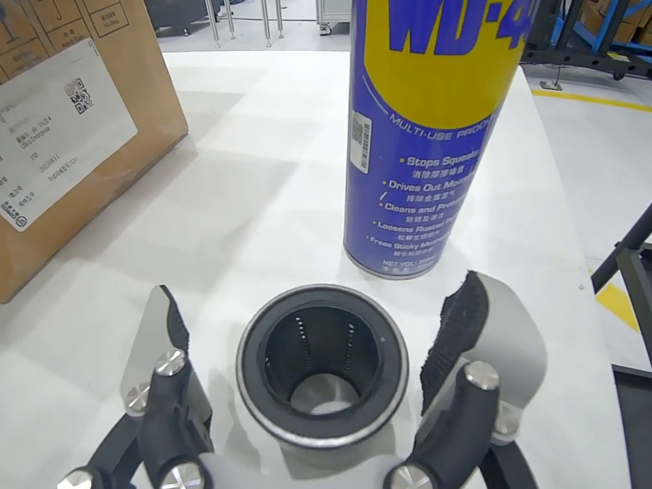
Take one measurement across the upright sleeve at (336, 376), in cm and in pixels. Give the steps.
Real size ≈ 5.7 cm
Opposite edges: (237, 383), (409, 371)
Size in the image = √((409 − 237)² + (383 − 371)²) = 172 px
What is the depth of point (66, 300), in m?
0.203
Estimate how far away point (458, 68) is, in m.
0.096
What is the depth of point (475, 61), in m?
0.094
